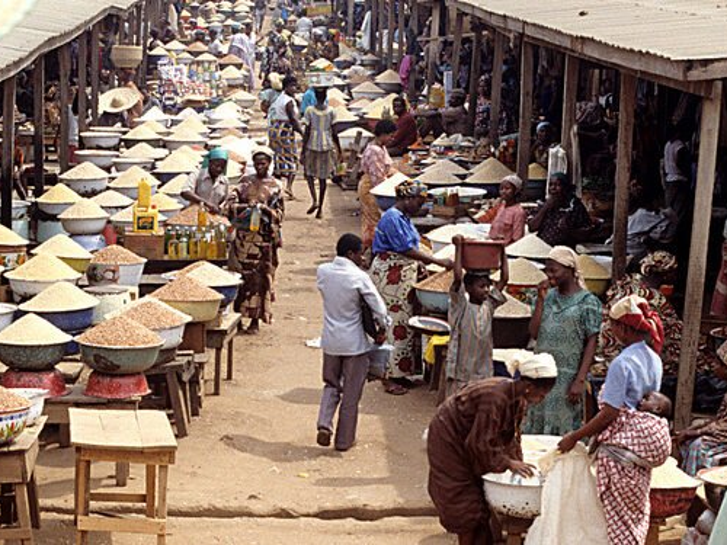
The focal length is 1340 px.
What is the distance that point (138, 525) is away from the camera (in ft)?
21.0

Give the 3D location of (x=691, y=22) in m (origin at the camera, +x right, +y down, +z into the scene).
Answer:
(2.33, -1.78, 9.52)

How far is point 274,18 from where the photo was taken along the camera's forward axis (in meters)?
48.7

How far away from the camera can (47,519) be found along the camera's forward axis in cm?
723

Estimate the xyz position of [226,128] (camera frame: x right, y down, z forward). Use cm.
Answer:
(-203, -212, 1983)

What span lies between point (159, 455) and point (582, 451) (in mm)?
1989

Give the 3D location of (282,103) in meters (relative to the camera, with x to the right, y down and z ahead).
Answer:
(-1.08, -2.26, 17.98)

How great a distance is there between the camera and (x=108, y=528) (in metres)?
6.30

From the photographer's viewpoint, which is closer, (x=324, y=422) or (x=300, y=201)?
(x=324, y=422)

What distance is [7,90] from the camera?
36.9 ft

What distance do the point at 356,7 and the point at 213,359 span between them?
1300 inches

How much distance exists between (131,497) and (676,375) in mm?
3177

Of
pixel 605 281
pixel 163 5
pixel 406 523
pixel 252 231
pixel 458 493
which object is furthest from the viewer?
pixel 163 5

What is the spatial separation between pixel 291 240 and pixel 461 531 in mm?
11012

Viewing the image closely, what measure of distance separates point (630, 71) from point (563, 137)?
3.68 metres

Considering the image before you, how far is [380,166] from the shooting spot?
13.5m

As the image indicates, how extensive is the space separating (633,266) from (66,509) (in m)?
4.47

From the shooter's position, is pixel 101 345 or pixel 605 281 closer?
pixel 101 345

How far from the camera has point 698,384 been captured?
7.71 m

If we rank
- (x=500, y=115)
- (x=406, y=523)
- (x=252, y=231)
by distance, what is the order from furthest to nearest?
(x=500, y=115)
(x=252, y=231)
(x=406, y=523)

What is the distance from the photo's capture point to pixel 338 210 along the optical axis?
1905cm

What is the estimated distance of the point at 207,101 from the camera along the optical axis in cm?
2417

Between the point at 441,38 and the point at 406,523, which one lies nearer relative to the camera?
the point at 406,523
